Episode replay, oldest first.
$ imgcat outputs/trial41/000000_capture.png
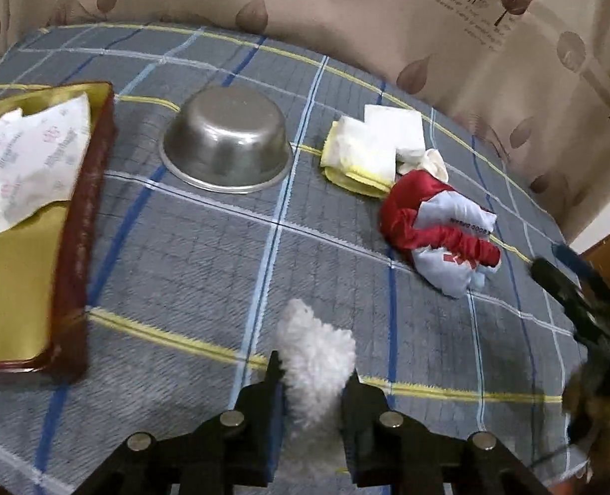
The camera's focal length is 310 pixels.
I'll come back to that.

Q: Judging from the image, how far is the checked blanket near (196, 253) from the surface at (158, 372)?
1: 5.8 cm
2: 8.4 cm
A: 2: 8.4 cm
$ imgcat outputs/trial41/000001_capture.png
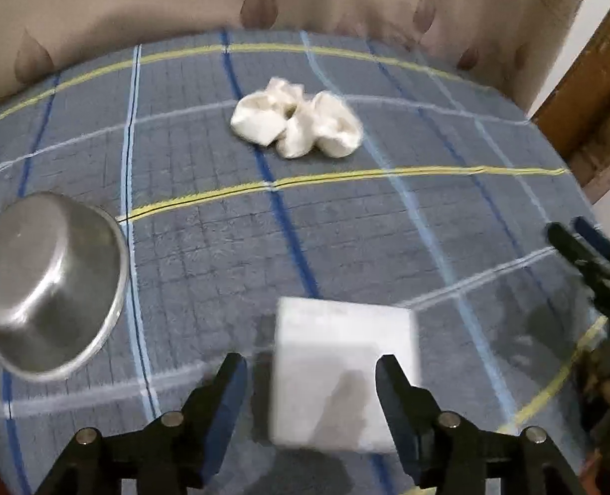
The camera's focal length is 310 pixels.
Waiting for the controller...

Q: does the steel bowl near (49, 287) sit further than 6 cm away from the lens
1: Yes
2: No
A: 1: Yes
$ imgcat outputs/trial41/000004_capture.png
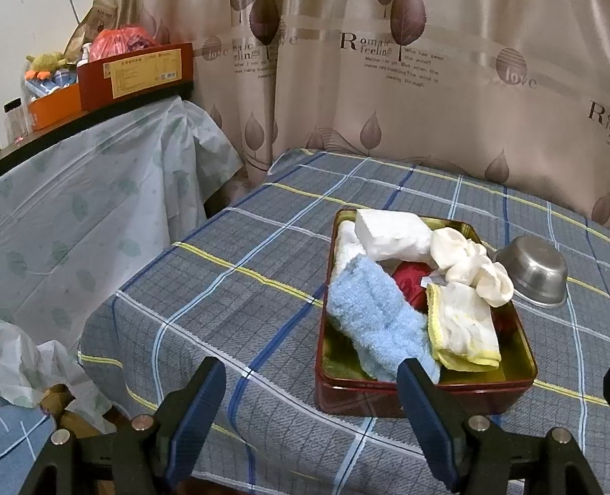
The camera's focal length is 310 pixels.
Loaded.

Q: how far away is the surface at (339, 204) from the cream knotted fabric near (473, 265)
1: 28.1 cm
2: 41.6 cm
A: 1: 28.1 cm
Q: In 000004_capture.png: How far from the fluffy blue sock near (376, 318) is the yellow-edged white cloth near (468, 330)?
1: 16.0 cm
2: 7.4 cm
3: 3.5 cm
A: 2: 7.4 cm
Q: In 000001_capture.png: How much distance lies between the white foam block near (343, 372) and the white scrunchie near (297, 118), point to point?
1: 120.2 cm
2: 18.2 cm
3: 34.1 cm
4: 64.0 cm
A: 2: 18.2 cm
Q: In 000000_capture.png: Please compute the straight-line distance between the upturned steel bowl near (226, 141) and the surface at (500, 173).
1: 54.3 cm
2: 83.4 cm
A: 1: 54.3 cm
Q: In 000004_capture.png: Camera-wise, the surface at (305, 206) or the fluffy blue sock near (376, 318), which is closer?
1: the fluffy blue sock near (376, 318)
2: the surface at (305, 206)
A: 1: the fluffy blue sock near (376, 318)
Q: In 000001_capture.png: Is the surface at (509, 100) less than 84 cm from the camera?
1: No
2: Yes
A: 2: Yes
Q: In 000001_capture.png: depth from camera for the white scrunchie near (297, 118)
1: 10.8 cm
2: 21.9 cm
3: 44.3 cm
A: 2: 21.9 cm
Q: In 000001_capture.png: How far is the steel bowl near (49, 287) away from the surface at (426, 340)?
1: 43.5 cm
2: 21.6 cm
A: 2: 21.6 cm
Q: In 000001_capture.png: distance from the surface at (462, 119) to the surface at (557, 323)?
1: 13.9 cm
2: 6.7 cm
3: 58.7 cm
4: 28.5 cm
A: 4: 28.5 cm
